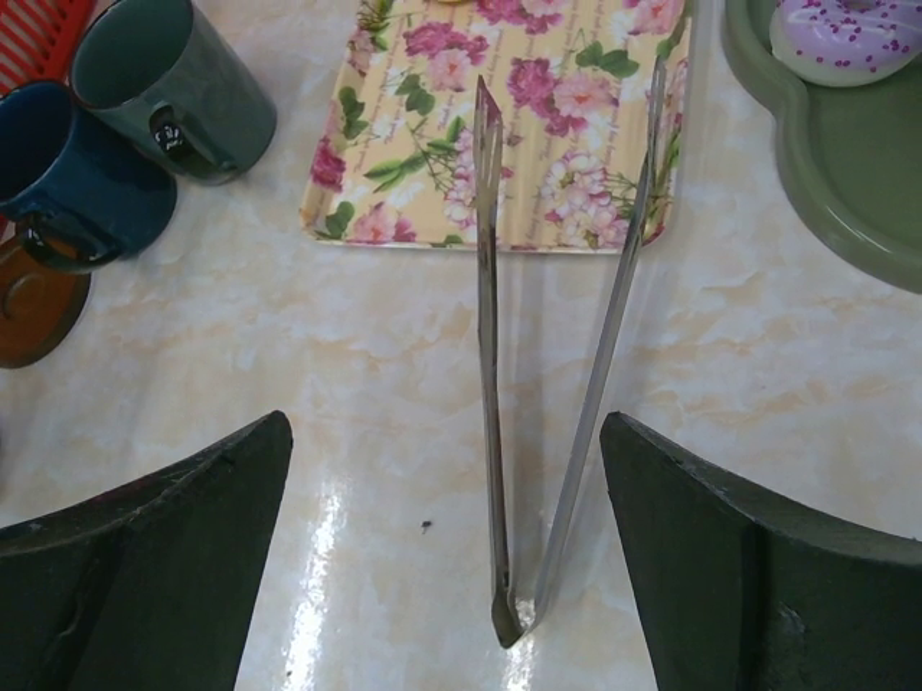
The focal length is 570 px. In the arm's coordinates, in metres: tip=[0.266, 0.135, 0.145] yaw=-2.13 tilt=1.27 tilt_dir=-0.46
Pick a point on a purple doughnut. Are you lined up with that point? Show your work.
Purple doughnut: at (869, 36)
Where the gripper would land, going straight down: (537, 491)
Gap right in the image: about 0.169 m
Gap up in the image: about 0.187 m
Image right, in the arm's axes = (cos(yaw), sin(yaw)) = (cos(-2.13), sin(-2.13)) = (-0.531, -0.848)
Image up, in the arm's axes = (-sin(yaw), cos(yaw)) = (0.848, -0.531)
Move = gap right * image right + gap up * image up = 0.169 * (-0.531, -0.848) + 0.187 * (0.848, -0.531) = (0.069, -0.243) m
New position = tip + move = (0.266, 0.135) + (0.069, -0.243) = (0.335, -0.108) m
Length of the move = sqrt(0.069^2 + (-0.243)^2) = 0.253 m
Lined up (within 0.02 m)? 0.253 >= 0.02, so no
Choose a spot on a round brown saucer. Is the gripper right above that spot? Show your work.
Round brown saucer: at (43, 301)
Where the gripper would land, going straight down: (537, 491)
Gap right in the image: about -0.347 m
Gap up in the image: about 0.145 m
Image right, in the arm's axes = (cos(yaw), sin(yaw)) = (cos(-2.13), sin(-2.13)) = (-0.531, -0.848)
Image up, in the arm's axes = (-sin(yaw), cos(yaw)) = (0.848, -0.531)
Move = gap right * image right + gap up * image up = -0.347 * (-0.531, -0.848) + 0.145 * (0.848, -0.531) = (0.307, 0.217) m
New position = tip + move = (0.266, 0.135) + (0.307, 0.217) = (0.573, 0.352) m
Length of the move = sqrt(0.307^2 + 0.217^2) = 0.376 m
Lined up (within 0.02 m)? 0.376 >= 0.02, so no
